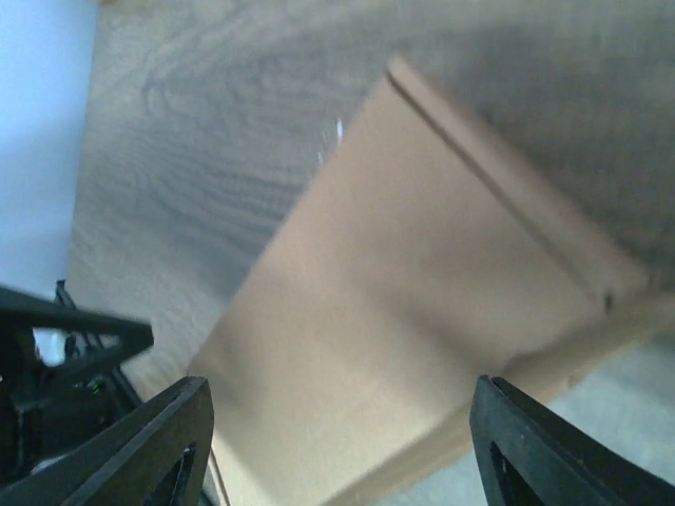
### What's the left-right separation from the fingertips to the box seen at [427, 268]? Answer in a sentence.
I'd say 2.3 cm right.

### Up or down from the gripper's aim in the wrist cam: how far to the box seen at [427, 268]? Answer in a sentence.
That's 2.0 cm up, gripper frame.

